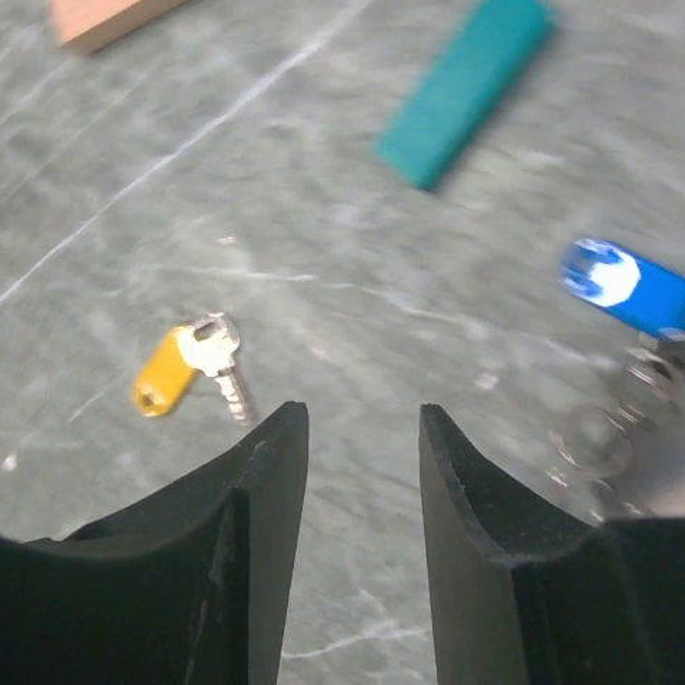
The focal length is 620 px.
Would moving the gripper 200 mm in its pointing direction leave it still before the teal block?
No.

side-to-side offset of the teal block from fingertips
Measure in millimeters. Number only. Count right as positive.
+39

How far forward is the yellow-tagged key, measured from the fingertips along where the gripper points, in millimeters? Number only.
89

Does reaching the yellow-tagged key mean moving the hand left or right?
left

